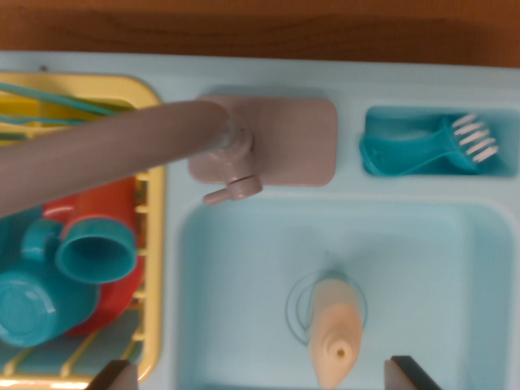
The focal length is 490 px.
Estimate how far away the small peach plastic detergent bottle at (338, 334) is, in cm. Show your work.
Physical size ≈ 3.1 cm
Edge pixels: (310, 332), (361, 336)
Apparent size = sqrt((361 - 310)^2 + (336 - 332)^2) = 51 px
Depth = focal length * physical size / apparent size = 490 * 3.1 / 51 = 29.8 cm
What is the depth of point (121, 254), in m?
0.291
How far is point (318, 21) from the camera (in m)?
0.387
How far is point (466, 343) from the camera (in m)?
0.353
